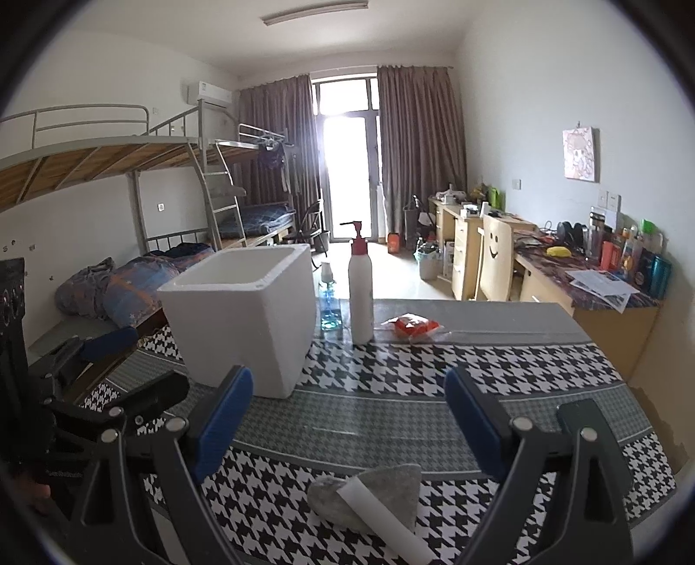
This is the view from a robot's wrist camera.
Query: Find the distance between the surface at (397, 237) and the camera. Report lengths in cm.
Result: Depth: 336.6 cm.
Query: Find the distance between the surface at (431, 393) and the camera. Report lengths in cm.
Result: Depth: 32.0 cm.
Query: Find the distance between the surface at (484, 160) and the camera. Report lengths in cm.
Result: Depth: 240.8 cm.
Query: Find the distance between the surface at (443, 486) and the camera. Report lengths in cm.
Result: Depth: 19.7 cm.
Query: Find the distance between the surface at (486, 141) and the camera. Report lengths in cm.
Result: Depth: 224.8 cm.
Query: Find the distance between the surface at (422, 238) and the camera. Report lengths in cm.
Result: Depth: 298.4 cm.
